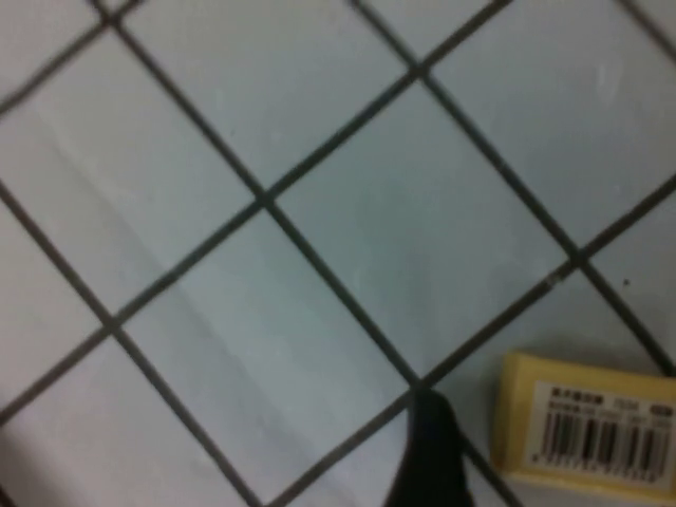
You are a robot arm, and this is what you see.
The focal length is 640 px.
Could you work out the distance between the surface at column 76, row 160 and the surface at column 672, row 294? Give it in mm. Just the number. -> 132
So how far away from us is the surface at column 356, row 241 in this picture? Give it in mm. Just the number. -> 140
Could you estimate how far the surface at column 483, row 282 is from the camera? Give it in mm. Just the number. -> 139
What's the camera depth reading for the surface at column 674, row 66? Give it in mm. Just the number. -> 139
Kindly provide the distance between the surface at column 356, row 241 and the surface at column 426, row 31. Give it in mm. Just the number. -> 48
How much is the distance from the surface at column 571, row 401 to the surface at column 674, row 66? Give it in mm. Just the number. -> 76
